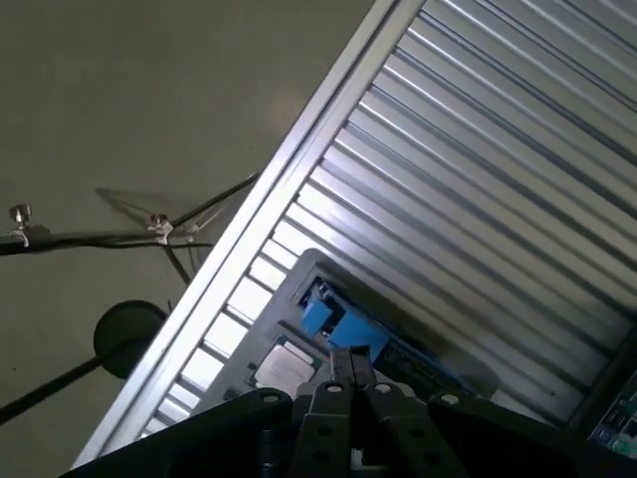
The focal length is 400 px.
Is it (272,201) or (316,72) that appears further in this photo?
(316,72)

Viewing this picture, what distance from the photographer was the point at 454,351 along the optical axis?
360 millimetres

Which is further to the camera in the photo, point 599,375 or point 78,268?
point 78,268

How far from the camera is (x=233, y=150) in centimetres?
117.1

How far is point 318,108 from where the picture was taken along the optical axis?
359 mm

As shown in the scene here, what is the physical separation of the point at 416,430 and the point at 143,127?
127.0cm

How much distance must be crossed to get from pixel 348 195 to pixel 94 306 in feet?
3.665

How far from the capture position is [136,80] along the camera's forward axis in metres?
1.166

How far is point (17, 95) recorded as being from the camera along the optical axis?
1167 mm

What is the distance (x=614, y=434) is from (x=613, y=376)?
0.167 ft

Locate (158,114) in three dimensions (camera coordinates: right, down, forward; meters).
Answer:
(-0.474, -0.389, 1.167)

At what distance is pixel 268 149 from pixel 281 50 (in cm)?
30.0

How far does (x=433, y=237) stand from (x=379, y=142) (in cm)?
9.9

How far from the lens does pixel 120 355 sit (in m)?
1.163

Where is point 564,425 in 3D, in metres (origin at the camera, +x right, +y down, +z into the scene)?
(0.230, 0.169, 0.363)

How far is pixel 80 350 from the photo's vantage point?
3.923 feet

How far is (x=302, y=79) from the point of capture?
1170mm

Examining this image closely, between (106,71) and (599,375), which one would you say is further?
(106,71)

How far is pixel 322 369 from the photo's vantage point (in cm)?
34.4

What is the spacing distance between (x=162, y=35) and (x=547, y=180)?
3.923 feet

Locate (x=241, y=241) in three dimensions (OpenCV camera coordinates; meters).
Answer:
(-0.069, -0.003, 0.356)
